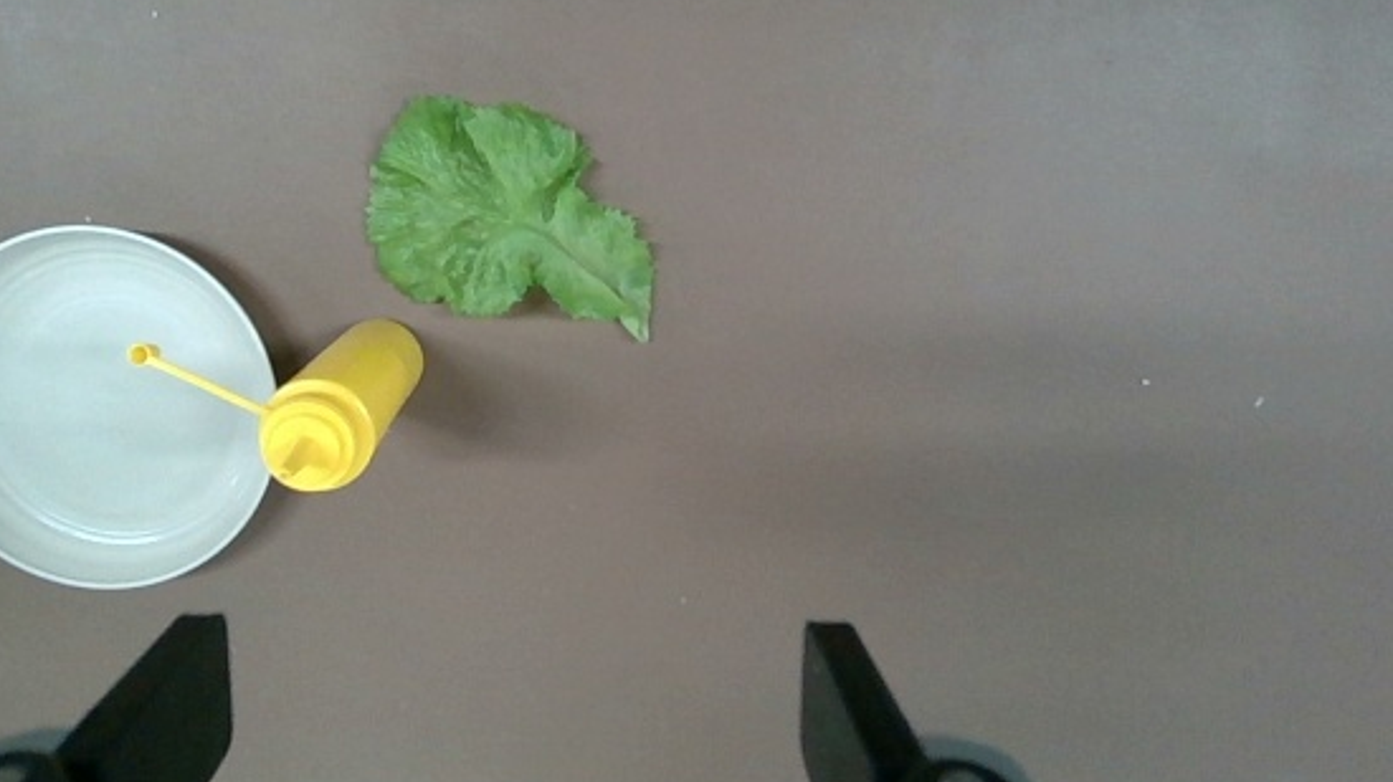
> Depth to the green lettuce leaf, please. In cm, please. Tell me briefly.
Maybe 51.9 centimetres.
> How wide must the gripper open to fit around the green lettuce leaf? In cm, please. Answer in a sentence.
I'd put it at 14.4 centimetres.
